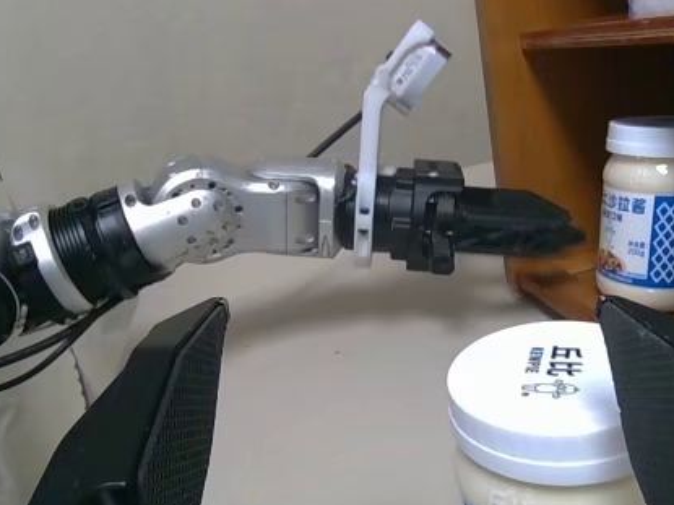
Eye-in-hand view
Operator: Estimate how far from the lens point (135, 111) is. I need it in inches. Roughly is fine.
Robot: 35 inches
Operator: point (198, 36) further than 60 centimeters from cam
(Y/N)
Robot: Y
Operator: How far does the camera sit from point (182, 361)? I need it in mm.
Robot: 86 millimeters
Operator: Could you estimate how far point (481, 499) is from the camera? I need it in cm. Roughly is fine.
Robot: 15 centimeters
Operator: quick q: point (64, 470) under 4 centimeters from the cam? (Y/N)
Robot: N
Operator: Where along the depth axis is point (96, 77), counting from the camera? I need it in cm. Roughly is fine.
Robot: 88 centimeters
